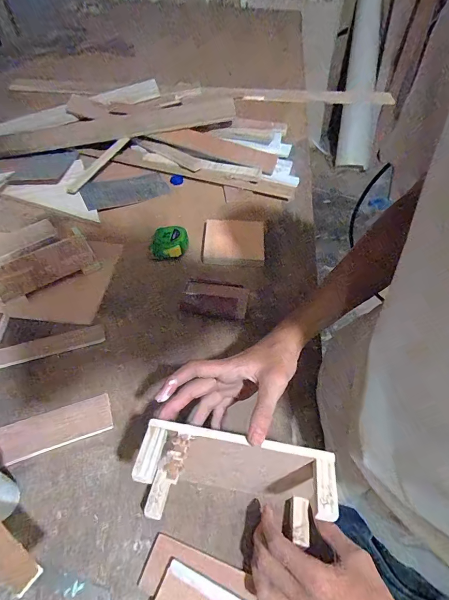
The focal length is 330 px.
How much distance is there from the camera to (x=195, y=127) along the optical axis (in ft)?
2.686

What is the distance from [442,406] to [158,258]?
0.497 metres

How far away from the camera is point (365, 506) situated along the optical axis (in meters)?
0.361

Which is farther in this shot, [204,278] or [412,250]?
[204,278]

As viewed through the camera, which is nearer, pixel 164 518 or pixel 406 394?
pixel 406 394

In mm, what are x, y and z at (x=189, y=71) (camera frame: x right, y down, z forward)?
(-139, -894, 1287)

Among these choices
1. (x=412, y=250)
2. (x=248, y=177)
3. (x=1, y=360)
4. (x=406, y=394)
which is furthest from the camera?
(x=248, y=177)

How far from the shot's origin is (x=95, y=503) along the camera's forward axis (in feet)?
1.291

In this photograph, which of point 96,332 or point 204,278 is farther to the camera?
point 204,278

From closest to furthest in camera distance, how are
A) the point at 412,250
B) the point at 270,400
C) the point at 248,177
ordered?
the point at 412,250 < the point at 270,400 < the point at 248,177

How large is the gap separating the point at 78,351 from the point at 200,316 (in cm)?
19.8

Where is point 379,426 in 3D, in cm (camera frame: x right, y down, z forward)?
(15.2, 12.3, 32.2)

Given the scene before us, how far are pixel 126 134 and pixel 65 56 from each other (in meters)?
0.588

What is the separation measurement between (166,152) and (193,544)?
803 mm

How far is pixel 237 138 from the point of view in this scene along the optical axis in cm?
82.6

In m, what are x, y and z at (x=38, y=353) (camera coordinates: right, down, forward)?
(-0.289, 0.083, 0.509)

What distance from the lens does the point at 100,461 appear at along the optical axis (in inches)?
16.53

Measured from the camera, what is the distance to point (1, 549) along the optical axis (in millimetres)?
360

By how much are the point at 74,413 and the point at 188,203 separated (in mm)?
525

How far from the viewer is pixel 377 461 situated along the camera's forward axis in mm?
327

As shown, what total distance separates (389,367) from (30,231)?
617mm

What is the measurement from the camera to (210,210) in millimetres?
796

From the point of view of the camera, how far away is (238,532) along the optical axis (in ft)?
1.238
